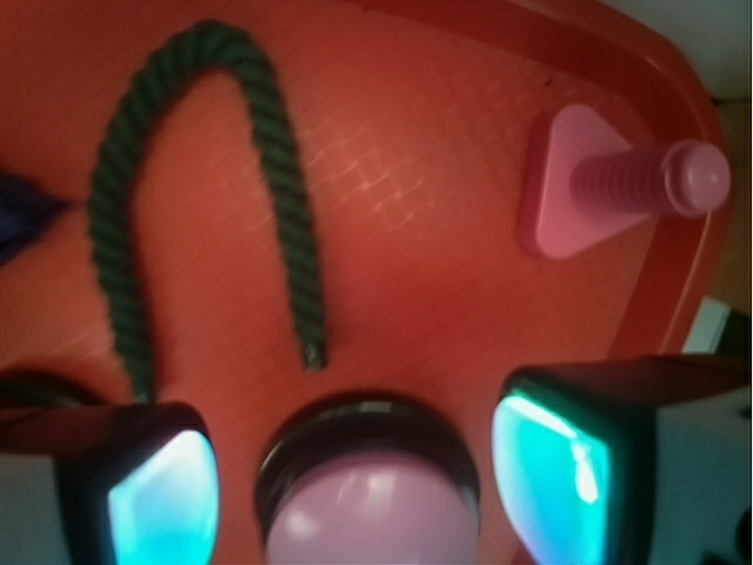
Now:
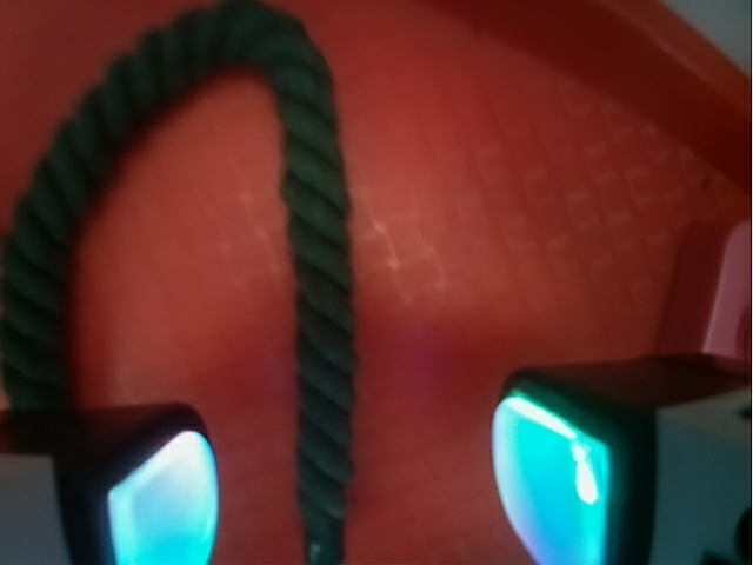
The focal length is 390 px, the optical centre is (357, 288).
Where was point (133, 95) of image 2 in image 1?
[151, 99]
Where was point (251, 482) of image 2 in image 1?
[271, 331]
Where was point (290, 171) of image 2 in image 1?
[256, 129]
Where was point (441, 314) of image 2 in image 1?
[371, 205]
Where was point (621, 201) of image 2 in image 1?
[483, 109]
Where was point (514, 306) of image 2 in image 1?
[418, 192]
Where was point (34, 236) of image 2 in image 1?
[109, 198]
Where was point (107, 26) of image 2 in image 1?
[120, 53]
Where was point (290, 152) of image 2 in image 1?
[254, 117]
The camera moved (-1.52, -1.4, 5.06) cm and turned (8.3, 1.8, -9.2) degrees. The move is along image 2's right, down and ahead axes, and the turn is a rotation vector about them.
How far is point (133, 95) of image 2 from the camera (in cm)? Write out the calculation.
Same point in image 1: (151, 99)
Lens distortion: too large to triangulate
Depth by eye ≈ 7.5 cm
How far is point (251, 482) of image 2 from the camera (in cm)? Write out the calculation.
Same point in image 1: (271, 331)
Lens distortion: small
With the camera's turn undone = (271, 331) rotated by (-8.3, -1.8, 9.2) degrees = (245, 374)
Shift in y = 374 - 482 = -108 px
Pixels from centre = 374 - 288 = 86 px
Depth = (focal length × move down - pixels from centre × move ahead) / shift = (390 × (-1.4) - 86 × 5.06) / (-108) = (-546 - 435.16) / (-108) = -981.16 / (-108) = 9.1 cm
